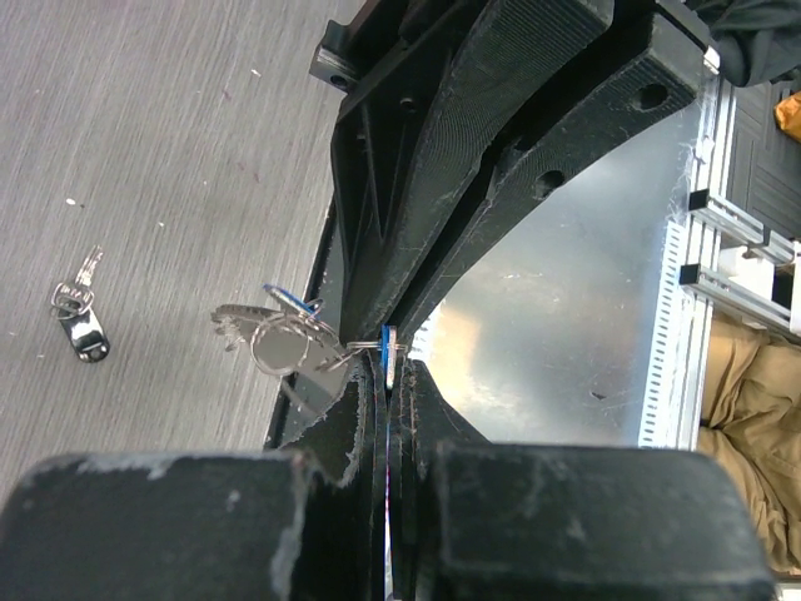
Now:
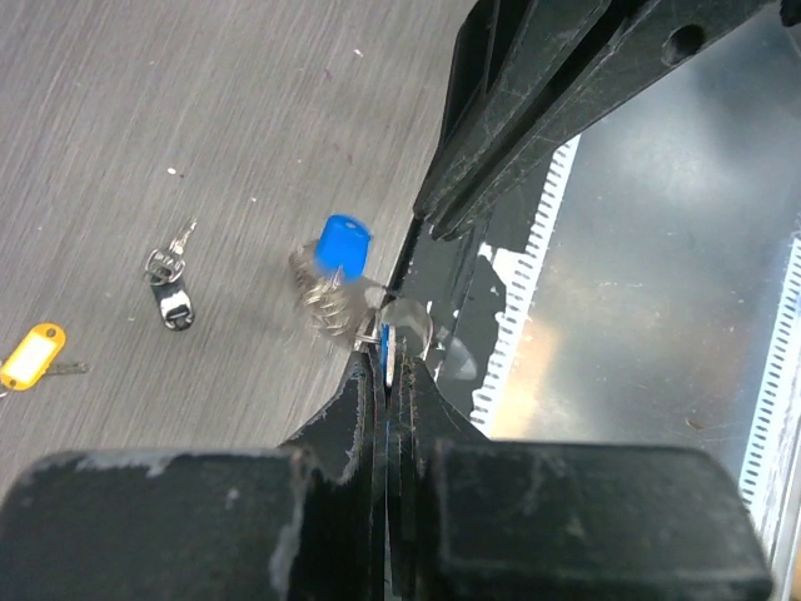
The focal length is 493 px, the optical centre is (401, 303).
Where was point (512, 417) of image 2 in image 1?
hidden
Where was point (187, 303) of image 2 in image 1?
[100, 333]
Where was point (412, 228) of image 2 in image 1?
[323, 240]
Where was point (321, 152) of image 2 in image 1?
[226, 172]
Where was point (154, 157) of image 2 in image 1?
[50, 188]
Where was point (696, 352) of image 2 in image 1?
[594, 330]
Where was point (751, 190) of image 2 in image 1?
[629, 181]
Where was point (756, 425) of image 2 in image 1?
[649, 388]
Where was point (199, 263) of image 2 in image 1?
[109, 292]
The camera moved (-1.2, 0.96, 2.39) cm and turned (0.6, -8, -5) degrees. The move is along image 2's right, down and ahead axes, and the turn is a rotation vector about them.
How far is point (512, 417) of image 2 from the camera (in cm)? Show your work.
Same point in image 1: hidden, so can't triangulate
Depth by eye: about 45.9 cm
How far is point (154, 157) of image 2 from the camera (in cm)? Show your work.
Same point in image 1: (50, 188)
Lens distortion: small
Corrected for the turn = (50, 188) rotated by (-0.6, 8, 5) degrees = (155, 178)
Parallax in y = 178 - 157 = 21 px
Pixels from centre = 178 - 303 = -125 px
Depth = (focal length * move down - pixels from centre * move ahead) / parallax = (493 * 0.96 - (-125) * 2.39) / 21 = (473.28 - (-298.75)) / 21 = 772.03 / 21 = 36.8 cm
